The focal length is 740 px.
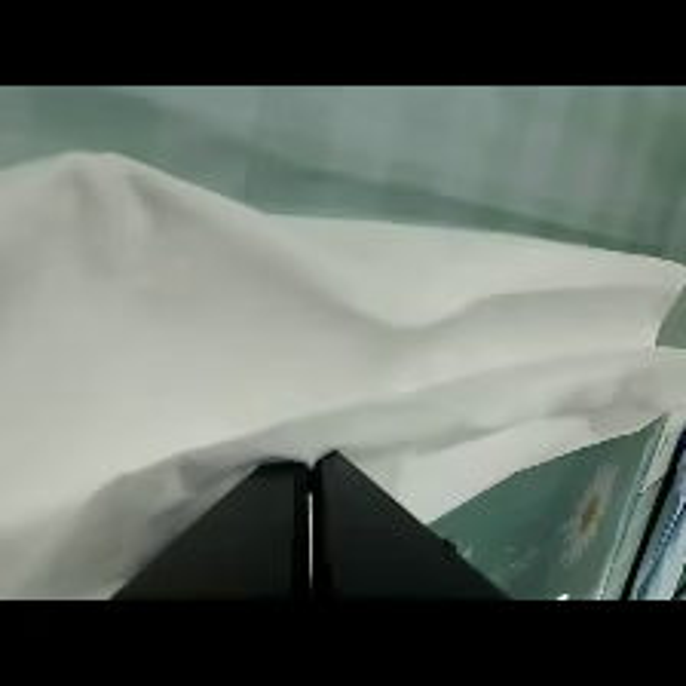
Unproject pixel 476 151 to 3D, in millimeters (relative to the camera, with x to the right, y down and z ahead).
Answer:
(77, -100, 360)

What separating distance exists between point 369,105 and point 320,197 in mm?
43

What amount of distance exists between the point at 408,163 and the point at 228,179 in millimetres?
104

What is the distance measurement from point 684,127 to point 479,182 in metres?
0.290

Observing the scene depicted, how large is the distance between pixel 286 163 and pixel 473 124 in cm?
12.5

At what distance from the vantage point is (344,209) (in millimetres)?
302

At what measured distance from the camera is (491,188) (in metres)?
0.381

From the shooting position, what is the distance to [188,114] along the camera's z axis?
0.232 m

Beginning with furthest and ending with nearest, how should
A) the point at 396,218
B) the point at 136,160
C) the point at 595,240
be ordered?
the point at 595,240 > the point at 396,218 > the point at 136,160

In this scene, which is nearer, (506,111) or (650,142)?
(506,111)

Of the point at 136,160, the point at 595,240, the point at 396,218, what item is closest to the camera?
the point at 136,160

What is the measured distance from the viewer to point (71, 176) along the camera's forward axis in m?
0.211

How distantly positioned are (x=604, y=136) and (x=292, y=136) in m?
0.280

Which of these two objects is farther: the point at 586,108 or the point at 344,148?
the point at 586,108

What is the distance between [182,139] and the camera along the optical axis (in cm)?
23.3

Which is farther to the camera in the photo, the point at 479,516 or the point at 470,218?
the point at 479,516

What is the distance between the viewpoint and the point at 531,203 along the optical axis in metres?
0.418

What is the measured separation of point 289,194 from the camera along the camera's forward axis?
0.902ft

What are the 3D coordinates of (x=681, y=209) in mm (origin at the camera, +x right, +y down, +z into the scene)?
(305, -123, 620)

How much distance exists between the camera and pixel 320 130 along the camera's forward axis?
0.277 metres

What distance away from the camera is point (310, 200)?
0.935 ft

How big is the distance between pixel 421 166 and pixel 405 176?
0.036 feet

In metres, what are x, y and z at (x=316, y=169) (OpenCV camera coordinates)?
(-0.001, -0.071, 0.282)
